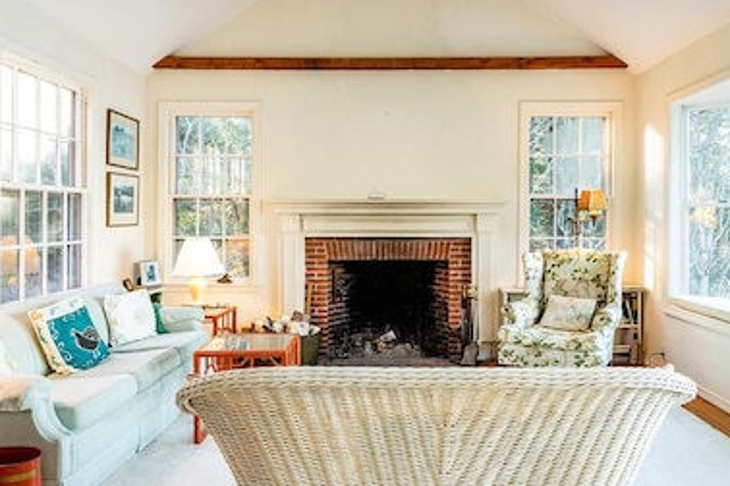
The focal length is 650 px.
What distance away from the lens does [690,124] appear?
4.94 meters

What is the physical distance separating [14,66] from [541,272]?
3857 millimetres

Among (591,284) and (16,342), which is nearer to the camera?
(16,342)

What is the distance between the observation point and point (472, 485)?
1828mm

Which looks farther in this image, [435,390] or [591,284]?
[591,284]

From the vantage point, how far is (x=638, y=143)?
5.53m

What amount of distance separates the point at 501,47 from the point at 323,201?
2044mm

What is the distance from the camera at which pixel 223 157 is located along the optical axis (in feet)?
19.0

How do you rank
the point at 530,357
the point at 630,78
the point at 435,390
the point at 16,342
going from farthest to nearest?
1. the point at 630,78
2. the point at 530,357
3. the point at 16,342
4. the point at 435,390

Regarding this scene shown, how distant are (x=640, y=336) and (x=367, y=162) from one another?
9.01ft

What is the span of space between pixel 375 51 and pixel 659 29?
7.52 feet

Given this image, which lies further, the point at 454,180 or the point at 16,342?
the point at 454,180

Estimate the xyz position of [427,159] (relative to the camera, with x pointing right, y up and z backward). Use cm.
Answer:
(56, 74, -566)

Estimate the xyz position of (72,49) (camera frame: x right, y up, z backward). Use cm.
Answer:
(-201, 134, -453)

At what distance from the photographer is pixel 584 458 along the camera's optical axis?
5.91 ft

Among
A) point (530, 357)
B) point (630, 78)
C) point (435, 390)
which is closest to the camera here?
point (435, 390)

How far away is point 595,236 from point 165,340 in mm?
3691

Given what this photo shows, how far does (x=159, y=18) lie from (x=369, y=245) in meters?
2.47

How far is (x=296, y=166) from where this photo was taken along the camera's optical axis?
18.7ft

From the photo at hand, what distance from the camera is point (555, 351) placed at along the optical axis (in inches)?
171

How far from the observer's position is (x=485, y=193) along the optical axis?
18.6 ft

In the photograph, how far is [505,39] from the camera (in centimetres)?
552

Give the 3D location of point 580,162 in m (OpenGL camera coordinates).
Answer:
(1.93, 0.72, -5.68)
